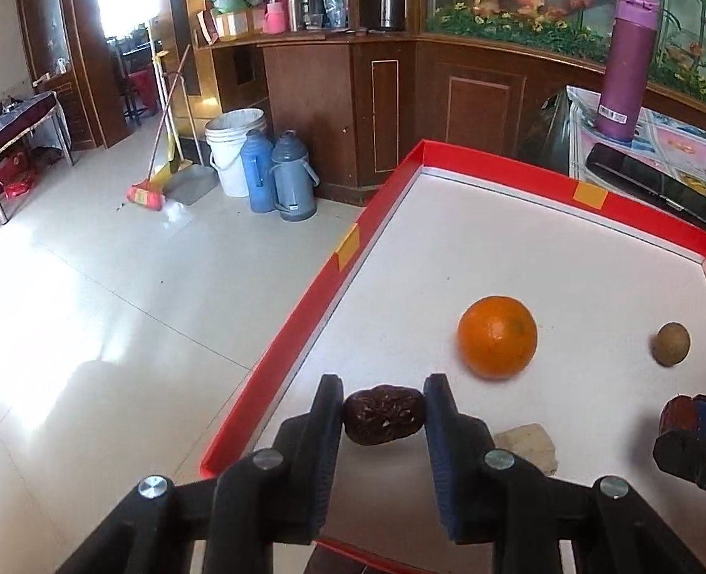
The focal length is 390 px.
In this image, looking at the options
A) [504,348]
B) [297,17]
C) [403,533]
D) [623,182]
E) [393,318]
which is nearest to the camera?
[403,533]

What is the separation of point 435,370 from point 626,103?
1.582ft

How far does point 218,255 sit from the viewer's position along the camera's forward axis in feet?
4.914

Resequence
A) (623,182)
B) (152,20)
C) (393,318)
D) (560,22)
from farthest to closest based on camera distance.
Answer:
(152,20)
(560,22)
(623,182)
(393,318)

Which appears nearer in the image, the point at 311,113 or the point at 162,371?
the point at 162,371

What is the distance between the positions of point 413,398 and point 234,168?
5.735 ft

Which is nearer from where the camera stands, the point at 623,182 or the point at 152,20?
the point at 623,182

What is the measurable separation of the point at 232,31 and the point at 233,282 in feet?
3.702

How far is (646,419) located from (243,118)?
6.142 ft

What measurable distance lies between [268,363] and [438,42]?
4.588 feet

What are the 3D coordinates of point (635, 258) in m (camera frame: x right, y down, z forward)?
(0.201, -0.021, 0.221)

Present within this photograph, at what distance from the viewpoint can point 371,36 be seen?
121.0cm

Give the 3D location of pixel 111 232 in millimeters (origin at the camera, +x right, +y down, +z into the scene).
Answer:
(-1264, -282, 1714)

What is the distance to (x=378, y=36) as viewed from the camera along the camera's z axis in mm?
1210

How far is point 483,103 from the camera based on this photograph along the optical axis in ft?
4.065

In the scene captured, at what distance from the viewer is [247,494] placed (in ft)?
0.223

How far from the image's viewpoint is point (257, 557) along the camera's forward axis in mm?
52

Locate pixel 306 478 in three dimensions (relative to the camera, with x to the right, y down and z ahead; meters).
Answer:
(-0.011, 0.041, 0.076)

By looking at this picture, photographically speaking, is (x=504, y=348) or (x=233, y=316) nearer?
(x=504, y=348)

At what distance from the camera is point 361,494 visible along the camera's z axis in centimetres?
12.9

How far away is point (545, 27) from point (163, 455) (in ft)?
5.950

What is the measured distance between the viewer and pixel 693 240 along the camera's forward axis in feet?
0.694

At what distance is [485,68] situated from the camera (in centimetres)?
114.5
